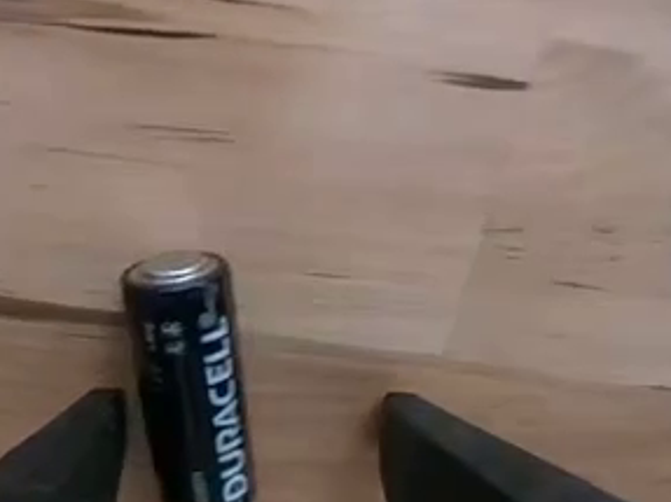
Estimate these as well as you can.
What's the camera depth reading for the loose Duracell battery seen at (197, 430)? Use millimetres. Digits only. 95
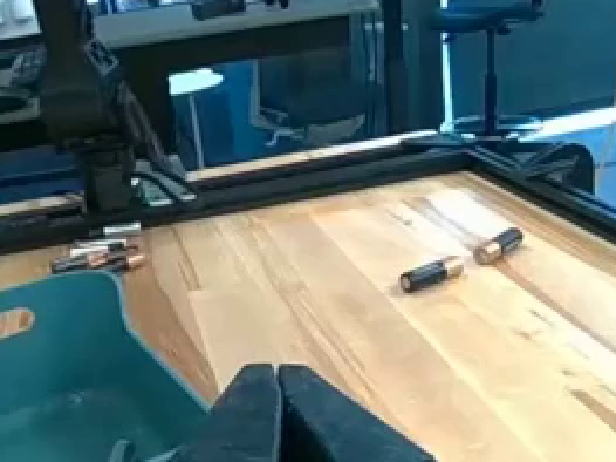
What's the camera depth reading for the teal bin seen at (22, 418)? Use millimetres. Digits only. 410
